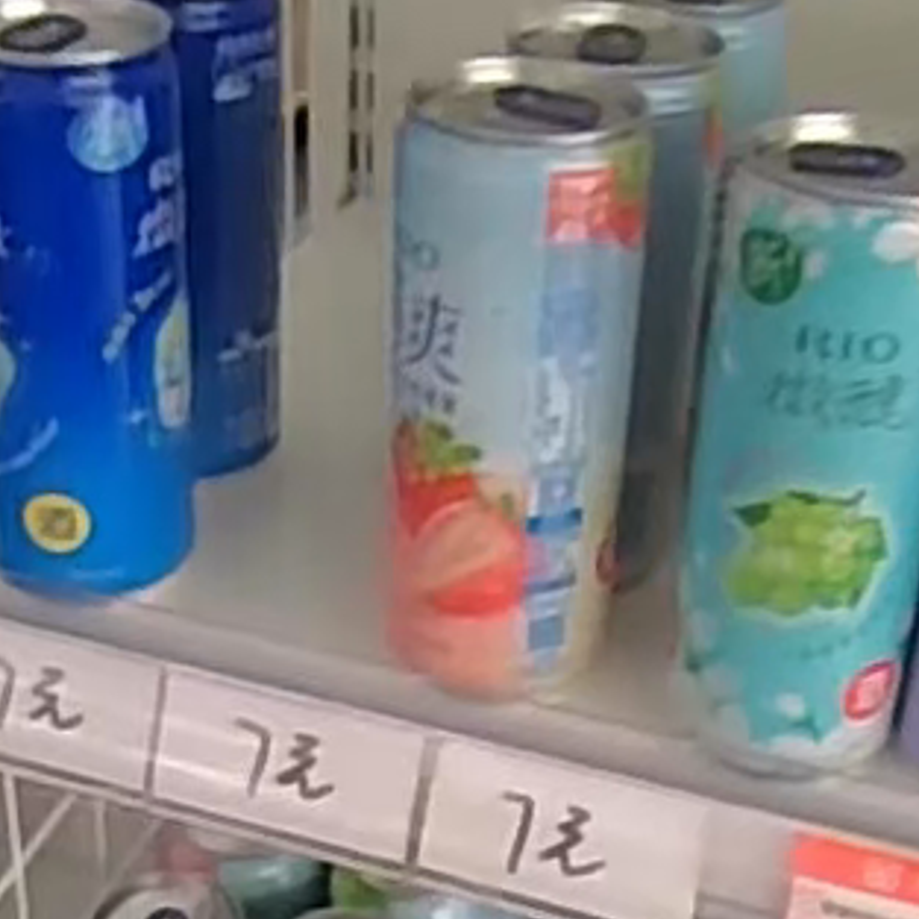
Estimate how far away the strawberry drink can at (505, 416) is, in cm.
43.9
